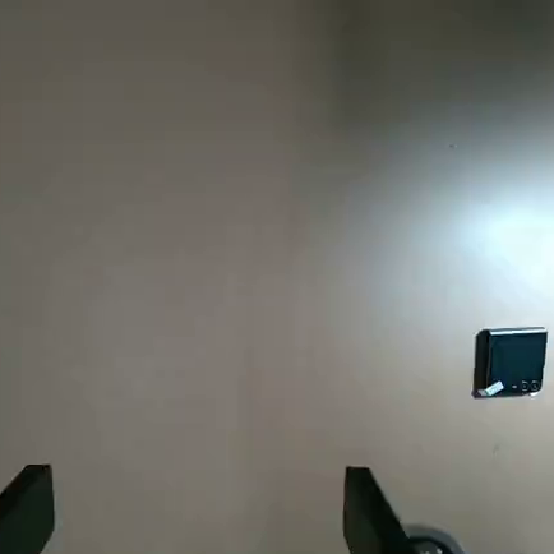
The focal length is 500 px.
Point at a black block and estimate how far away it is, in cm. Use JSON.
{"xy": [512, 363], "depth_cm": 62.9}
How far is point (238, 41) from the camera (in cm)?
56.2
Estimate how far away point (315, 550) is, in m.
0.684
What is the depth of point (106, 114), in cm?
58.0
